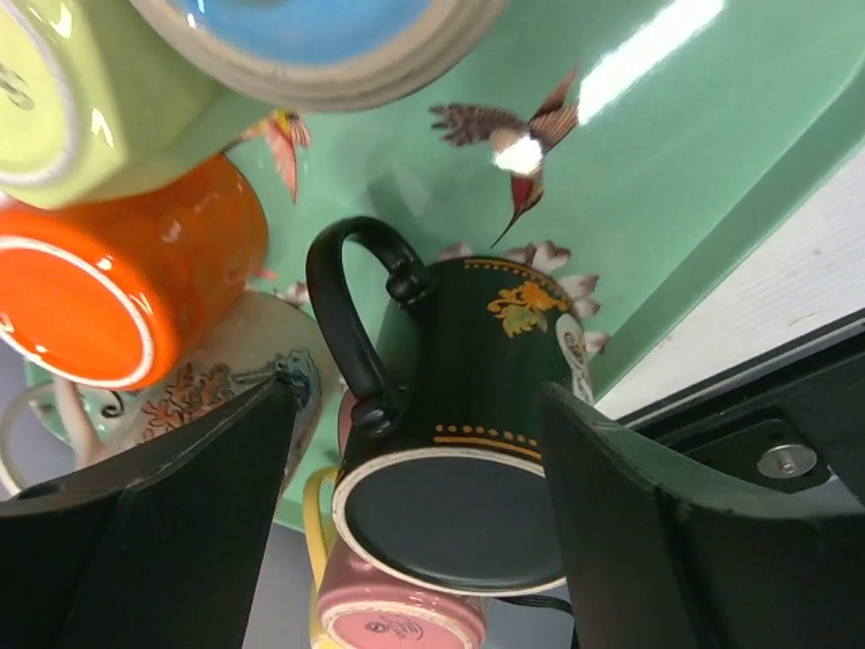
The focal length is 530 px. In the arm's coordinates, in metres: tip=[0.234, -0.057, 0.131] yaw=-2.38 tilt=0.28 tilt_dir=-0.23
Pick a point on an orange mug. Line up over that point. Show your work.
Orange mug: pixel (115, 287)
Where the gripper would land: (461, 219)
Error right in the picture ≈ -0.106 m
Error up in the picture ≈ 0.009 m (measured in the arm's xy plane; from this camera angle, the point appears below the landing spot)
Picture right, in the arm's axes = (cos(yaw), sin(yaw)) = (cos(-2.38), sin(-2.38)) = (-0.724, -0.690)
Picture up, in the arm's axes = (-sin(yaw), cos(yaw)) = (0.690, -0.724)
Move = error right · picture right + error up · picture up = -0.106 · (-0.724, -0.690) + 0.009 · (0.690, -0.724) = (0.083, 0.067) m
New position = tip + move = (0.234, -0.057) + (0.083, 0.067) = (0.317, 0.010) m
Length of the move = √(0.083² + 0.067²) = 0.107 m
Lined up before moving (within 0.02 m)? 0.107 ≥ 0.02, so no
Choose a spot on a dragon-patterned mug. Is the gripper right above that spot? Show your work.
Dragon-patterned mug: pixel (265, 334)
Where the gripper would land: (461, 219)
Error right in the picture ≈ -0.092 m
Error up in the picture ≈ -0.056 m
Picture right, in the arm's axes = (cos(yaw), sin(yaw)) = (cos(-2.38), sin(-2.38)) = (-0.724, -0.690)
Picture up, in the arm's axes = (-sin(yaw), cos(yaw)) = (0.690, -0.724)
Move = error right · picture right + error up · picture up = -0.092 · (-0.724, -0.690) + (-0.056) · (0.690, -0.724) = (0.028, 0.104) m
New position = tip + move = (0.234, -0.057) + (0.028, 0.104) = (0.262, 0.047) m
Length of the move = √(0.028² + 0.104²) = 0.108 m
Lined up (within 0.02 m)? 0.108 ≥ 0.02, so no
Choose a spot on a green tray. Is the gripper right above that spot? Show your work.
Green tray: pixel (722, 107)
Where the gripper would land: (461, 219)
Error right in the picture ≈ 0.094 m
Error up in the picture ≈ 0.052 m
Picture right, in the arm's axes = (cos(yaw), sin(yaw)) = (cos(-2.38), sin(-2.38)) = (-0.724, -0.690)
Picture up, in the arm's axes = (-sin(yaw), cos(yaw)) = (0.690, -0.724)
Move = error right · picture right + error up · picture up = 0.094 · (-0.724, -0.690) + 0.052 · (0.690, -0.724) = (-0.032, -0.103) m
New position = tip + move = (0.234, -0.057) + (-0.032, -0.103) = (0.202, -0.160) m
Length of the move = √((-0.032)² + (-0.103)²) = 0.108 m
Lined up (within 0.02 m)? 0.108 ≥ 0.02, so no
